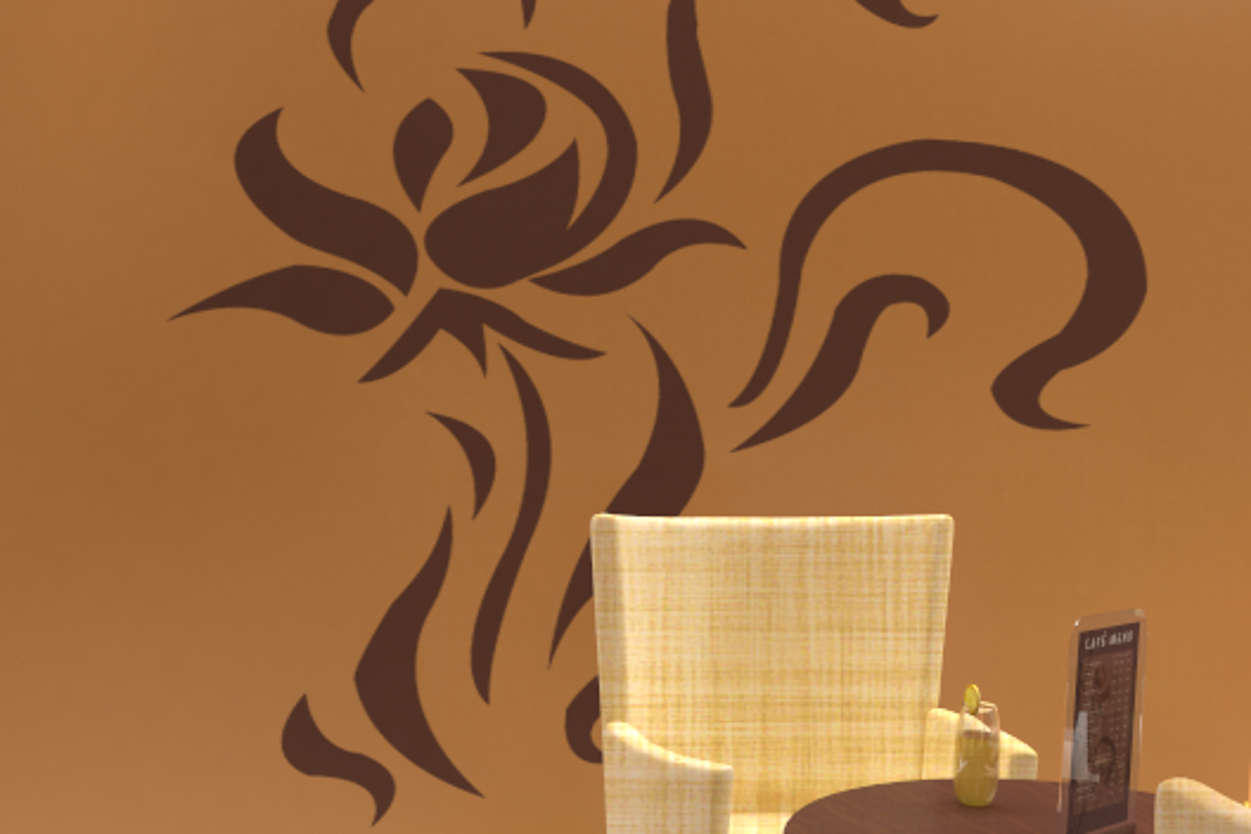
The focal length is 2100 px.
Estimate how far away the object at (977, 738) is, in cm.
311.2
